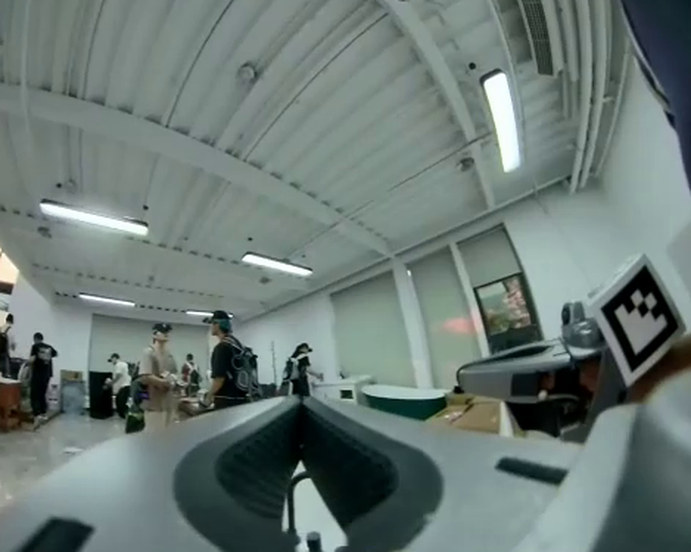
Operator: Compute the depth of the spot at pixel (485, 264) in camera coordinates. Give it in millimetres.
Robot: Depth: 3172 millimetres.
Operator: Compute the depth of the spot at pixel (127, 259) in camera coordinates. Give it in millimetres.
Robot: Depth: 2521 millimetres.
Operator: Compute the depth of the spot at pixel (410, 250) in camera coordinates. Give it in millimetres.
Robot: Depth: 3869 millimetres.
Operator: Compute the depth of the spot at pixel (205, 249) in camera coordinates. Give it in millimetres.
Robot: Depth: 2903 millimetres.
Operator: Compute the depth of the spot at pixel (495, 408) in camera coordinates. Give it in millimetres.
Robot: Depth: 1407 millimetres.
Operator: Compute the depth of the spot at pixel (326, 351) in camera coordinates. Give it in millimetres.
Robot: Depth: 4343 millimetres.
